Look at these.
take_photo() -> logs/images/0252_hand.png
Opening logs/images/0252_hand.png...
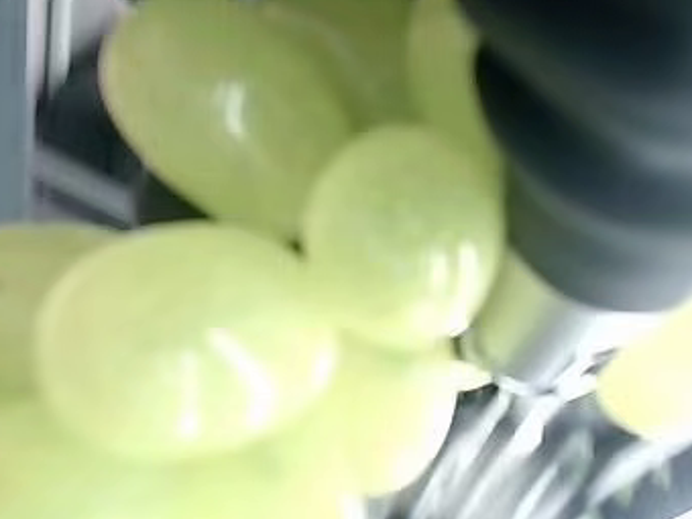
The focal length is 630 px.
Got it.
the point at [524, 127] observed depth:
0.065 m
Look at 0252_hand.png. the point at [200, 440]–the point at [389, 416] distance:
0.031 m
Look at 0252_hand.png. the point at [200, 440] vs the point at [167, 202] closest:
the point at [200, 440]
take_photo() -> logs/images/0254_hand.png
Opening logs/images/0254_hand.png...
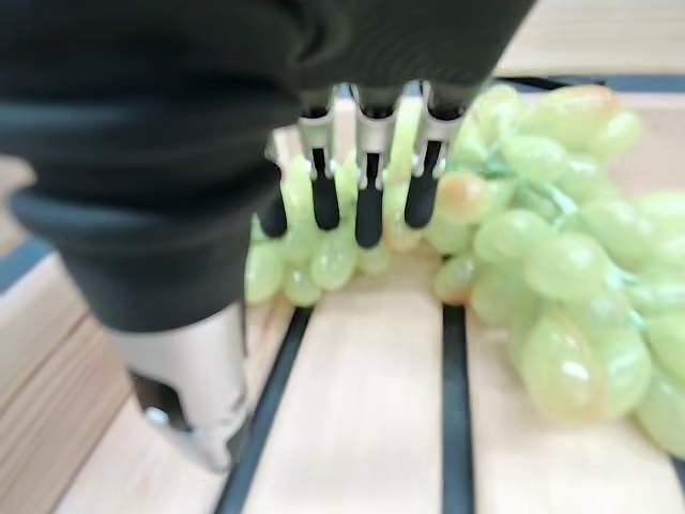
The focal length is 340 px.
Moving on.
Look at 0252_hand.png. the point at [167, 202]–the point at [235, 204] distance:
0.026 m
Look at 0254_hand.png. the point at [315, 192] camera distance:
0.154 m
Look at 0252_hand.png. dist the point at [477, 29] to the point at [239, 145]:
0.031 m
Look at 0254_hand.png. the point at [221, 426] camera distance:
0.073 m
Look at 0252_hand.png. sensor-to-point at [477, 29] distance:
0.066 m
